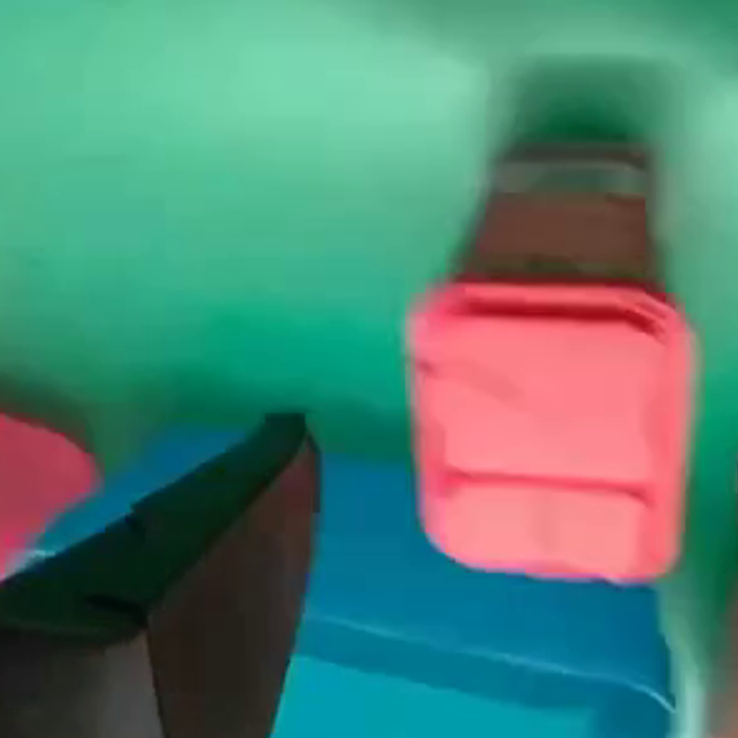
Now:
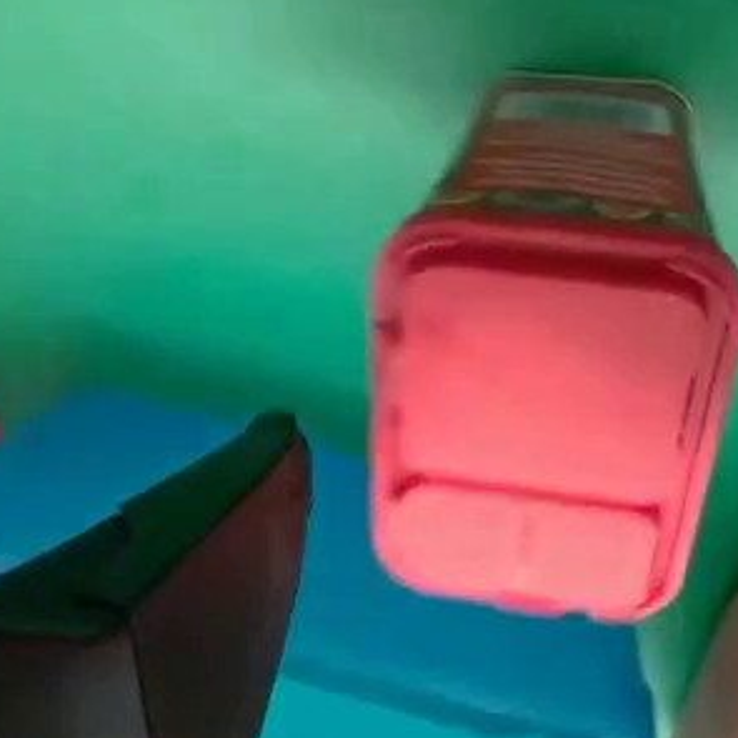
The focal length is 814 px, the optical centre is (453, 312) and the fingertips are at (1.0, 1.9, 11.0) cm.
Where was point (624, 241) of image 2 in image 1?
[596, 290]
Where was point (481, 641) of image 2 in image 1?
[520, 607]
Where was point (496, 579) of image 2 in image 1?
[527, 553]
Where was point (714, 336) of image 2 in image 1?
[668, 357]
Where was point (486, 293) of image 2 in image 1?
[496, 335]
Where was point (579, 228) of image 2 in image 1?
[561, 283]
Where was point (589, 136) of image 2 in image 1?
[574, 202]
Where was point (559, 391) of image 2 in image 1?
[561, 396]
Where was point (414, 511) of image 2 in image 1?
[458, 503]
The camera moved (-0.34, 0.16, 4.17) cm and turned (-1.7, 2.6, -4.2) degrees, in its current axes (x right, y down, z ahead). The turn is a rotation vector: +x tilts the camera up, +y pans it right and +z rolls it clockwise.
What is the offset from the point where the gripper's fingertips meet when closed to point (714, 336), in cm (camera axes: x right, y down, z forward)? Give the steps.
In image 1: (668, 357)
Lens distortion: small
Without the rotation = (668, 357) rotated by (1.7, -2.6, 4.2) degrees = (626, 347)
Shift in x = 626 − 714 = -88 px
Pixels from centre = 626 − 453 = 173 px
Depth = (focal length × move right − pixels from centre × move ahead) ÷ shift = (814 × (-0.34) − 173 × 4.17) ÷ (-88) = (-276.76 − 721.41) ÷ (-88) = -998.17 ÷ (-88) = 11.3 cm
Right of the camera = (x − centre x) × depth ÷ focal length = (714 − 453) × 11.3 ÷ 814 = 3.6 cm
Down from the camera = (y − centre y) × depth ÷ focal length = (336 − 312) × 11.3 ÷ 814 = 0.3 cm
From the fingertips = (right, down, depth) − fingertips = (3.6, 0.3, 11.3) − (1.0, 1.9, 11.0) = (2.6, -1.6, 0.3) cm
Between the fingers? maybe
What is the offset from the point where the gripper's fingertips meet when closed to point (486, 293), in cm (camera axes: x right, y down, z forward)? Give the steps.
In image 1: (496, 335)
Lens distortion: small
Without the rotation = (496, 335) rotated by (1.7, -2.6, 4.2) degrees = (458, 313)
Shift in x = 458 − 486 = -28 px
Pixels from centre = 458 − 453 = 5 px
Depth = (focal length × move right − pixels from centre × move ahead) ÷ shift = (814 × (-0.34) − 5 × 4.17) ÷ (-28) = (-276.76 − 20.85) ÷ (-28) = -297.61 ÷ (-28) = 10.6 cm
Right of the camera = (x − centre x) × depth ÷ focal length = (486 − 453) × 10.6 ÷ 814 = 0.4 cm
Down from the camera = (y − centre y) × depth ÷ focal length = (293 − 312) × 10.6 ÷ 814 = -0.2 cm
From the fingertips = (right, down, depth) − fingertips = (0.4, -0.2, 10.6) − (1.0, 1.9, 11.0) = (-0.6, -2.1, -0.4) cm
Between the fingers? no
